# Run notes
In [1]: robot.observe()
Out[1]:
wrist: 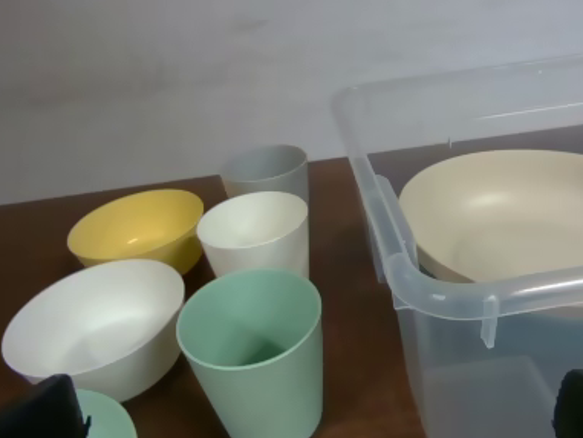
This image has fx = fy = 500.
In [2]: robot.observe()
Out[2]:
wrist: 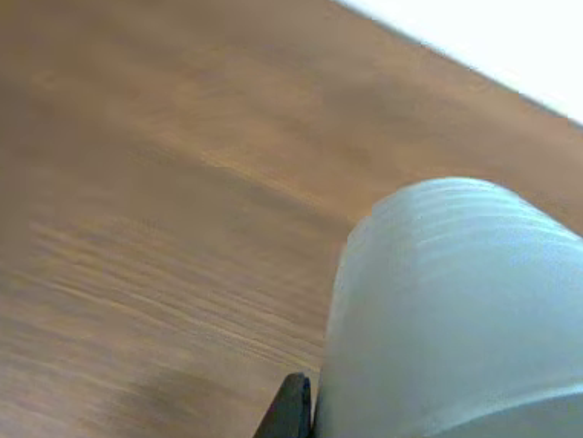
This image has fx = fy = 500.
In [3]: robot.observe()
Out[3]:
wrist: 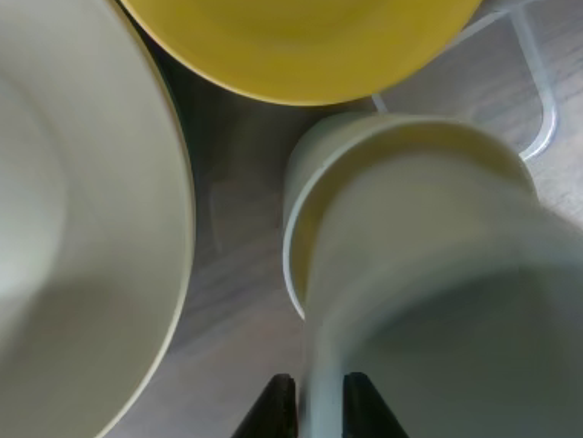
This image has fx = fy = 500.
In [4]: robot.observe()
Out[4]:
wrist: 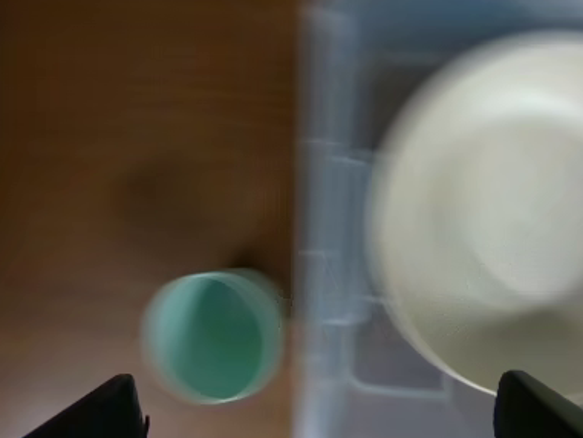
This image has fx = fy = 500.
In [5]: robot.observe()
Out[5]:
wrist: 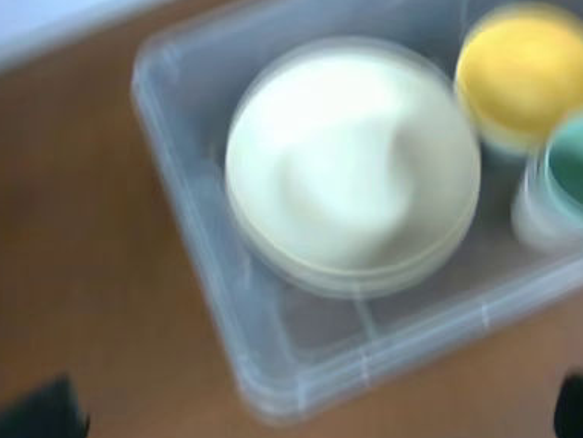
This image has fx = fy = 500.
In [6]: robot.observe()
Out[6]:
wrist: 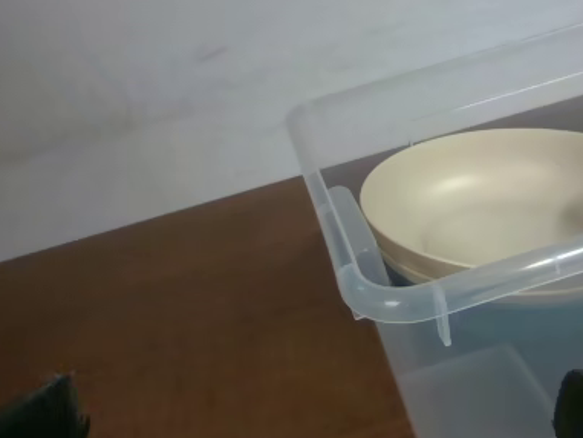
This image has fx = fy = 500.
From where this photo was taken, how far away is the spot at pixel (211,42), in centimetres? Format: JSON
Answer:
{"result_cm": 55.4}
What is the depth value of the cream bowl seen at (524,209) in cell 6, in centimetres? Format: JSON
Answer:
{"result_cm": 37.8}
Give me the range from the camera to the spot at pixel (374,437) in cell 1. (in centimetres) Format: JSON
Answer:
{"result_cm": 26.7}
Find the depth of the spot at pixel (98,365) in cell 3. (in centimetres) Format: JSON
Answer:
{"result_cm": 17.9}
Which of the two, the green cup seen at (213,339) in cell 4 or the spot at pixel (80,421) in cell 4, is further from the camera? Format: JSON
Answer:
{"result": "green cup seen at (213,339) in cell 4"}
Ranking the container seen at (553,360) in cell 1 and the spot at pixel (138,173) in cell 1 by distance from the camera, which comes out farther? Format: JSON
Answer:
{"result": "spot at pixel (138,173) in cell 1"}
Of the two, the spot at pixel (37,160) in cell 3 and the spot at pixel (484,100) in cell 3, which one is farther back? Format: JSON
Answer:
{"result": "spot at pixel (484,100) in cell 3"}
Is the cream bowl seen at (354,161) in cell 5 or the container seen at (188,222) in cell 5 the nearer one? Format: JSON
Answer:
{"result": "container"}
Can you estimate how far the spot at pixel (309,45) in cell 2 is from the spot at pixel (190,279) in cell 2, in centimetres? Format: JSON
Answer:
{"result_cm": 18.2}
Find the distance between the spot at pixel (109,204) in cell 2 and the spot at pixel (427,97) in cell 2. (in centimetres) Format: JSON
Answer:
{"result_cm": 23.6}
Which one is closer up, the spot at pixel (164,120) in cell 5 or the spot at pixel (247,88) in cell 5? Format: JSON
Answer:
{"result": "spot at pixel (164,120) in cell 5"}
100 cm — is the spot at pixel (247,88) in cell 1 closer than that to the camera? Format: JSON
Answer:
{"result": true}
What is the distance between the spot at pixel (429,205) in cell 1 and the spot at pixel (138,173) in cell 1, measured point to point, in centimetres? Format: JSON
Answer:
{"result_cm": 39.2}
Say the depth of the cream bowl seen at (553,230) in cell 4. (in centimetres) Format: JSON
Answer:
{"result_cm": 31.0}
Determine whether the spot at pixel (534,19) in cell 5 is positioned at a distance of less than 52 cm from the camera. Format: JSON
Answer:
{"result": true}
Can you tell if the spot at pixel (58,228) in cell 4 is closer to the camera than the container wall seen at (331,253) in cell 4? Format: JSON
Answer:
{"result": false}
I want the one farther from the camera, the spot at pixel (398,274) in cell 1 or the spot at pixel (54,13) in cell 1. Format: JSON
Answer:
{"result": "spot at pixel (54,13) in cell 1"}
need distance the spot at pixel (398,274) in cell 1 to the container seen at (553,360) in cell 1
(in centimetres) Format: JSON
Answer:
{"result_cm": 7.3}
